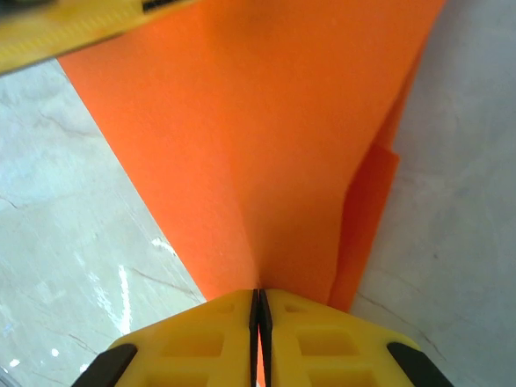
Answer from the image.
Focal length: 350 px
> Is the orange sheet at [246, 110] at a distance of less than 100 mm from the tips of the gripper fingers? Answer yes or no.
Yes
